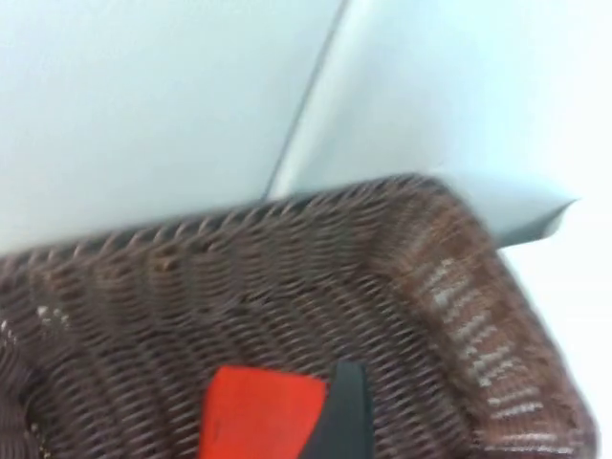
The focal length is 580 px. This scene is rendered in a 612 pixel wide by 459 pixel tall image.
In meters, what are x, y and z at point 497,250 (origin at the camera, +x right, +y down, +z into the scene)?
(0.111, 0.006, 0.346)

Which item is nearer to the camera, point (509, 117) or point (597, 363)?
point (509, 117)

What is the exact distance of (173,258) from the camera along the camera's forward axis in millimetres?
286

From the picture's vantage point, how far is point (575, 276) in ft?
1.469

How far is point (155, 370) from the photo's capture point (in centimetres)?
30.6

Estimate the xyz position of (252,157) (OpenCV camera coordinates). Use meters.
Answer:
(-0.027, -0.039, 0.277)

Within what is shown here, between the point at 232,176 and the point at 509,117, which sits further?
the point at 509,117

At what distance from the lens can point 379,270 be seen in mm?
371

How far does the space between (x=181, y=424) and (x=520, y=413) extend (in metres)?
0.182

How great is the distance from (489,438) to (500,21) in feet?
0.726

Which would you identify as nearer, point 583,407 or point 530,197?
point 583,407

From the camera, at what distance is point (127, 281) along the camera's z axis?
283 mm

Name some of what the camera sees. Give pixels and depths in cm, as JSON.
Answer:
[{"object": "red cube", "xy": [258, 422], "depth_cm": 25.3}]

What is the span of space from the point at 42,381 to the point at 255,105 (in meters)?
0.170

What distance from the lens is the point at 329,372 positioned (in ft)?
1.084

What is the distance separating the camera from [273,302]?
342mm

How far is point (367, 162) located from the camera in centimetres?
31.9

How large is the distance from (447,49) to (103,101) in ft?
0.473
